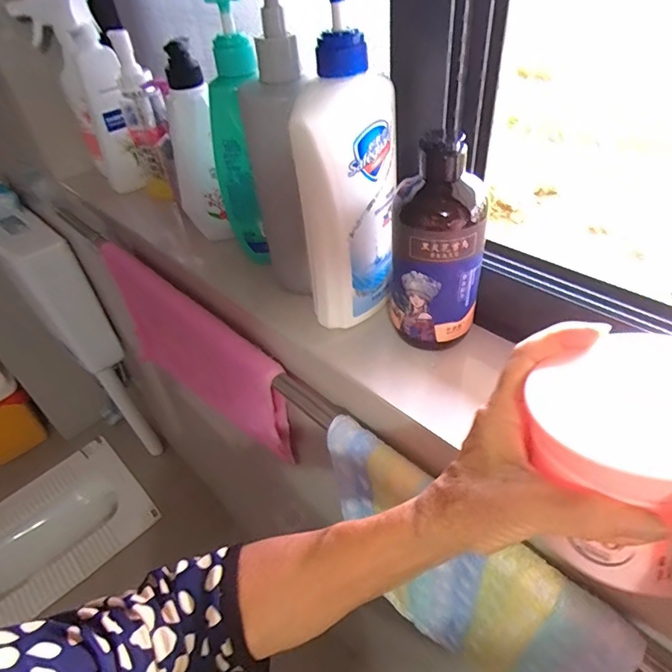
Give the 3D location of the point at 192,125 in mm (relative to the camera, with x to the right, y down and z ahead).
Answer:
(-149, -218, 474)

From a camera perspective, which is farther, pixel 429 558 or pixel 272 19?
pixel 272 19

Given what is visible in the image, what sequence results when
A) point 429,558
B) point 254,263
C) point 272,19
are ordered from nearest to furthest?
point 429,558 < point 272,19 < point 254,263

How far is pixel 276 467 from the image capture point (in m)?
1.62

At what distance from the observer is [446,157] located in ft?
1.00

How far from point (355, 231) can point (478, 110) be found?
6.15 inches

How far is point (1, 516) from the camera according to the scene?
1.44 meters

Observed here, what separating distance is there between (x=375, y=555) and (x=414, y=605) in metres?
0.23

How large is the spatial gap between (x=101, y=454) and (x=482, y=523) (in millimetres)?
1638

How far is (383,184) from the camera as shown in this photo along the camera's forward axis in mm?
364

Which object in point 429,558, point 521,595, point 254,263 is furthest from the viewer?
point 254,263

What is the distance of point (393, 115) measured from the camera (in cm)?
35.0

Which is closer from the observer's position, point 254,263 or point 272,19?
point 272,19

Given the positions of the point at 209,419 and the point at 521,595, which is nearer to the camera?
the point at 521,595

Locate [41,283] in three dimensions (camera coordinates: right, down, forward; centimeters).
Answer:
(-74.3, -13.3, 115.2)

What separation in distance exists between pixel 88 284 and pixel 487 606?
1103mm

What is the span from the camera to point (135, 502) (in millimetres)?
1566

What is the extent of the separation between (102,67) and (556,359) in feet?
2.09

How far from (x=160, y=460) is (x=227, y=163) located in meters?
1.36

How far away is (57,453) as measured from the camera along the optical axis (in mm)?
1672

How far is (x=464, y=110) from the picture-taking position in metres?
0.39

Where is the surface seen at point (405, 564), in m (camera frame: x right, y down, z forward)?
(0.039, 0.131, 0.260)

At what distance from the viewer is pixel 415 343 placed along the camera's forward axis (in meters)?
0.40
